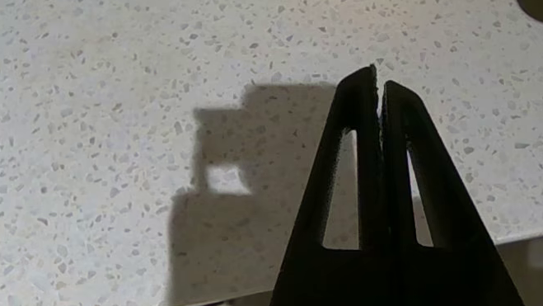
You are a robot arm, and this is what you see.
- I want to know how far point (101, 275) is from the camera.
- ~24.5 cm
- Estimate, in the real 3D scene, the distance from point (183, 254) to point (27, 47).
- ~12.7 cm
- depth of point (212, 237)
- ~24.7 cm
- Tell me how far into the scene point (511, 203) sits, measured from the camera.
- ~23.9 cm
- does the camera sit more than 50 cm from point (27, 47)
- no
- Guess how far point (281, 46) is from the lens.
- ~26.2 cm
- Using depth, how far is point (281, 46) from point (160, 166)?
- ~8.1 cm
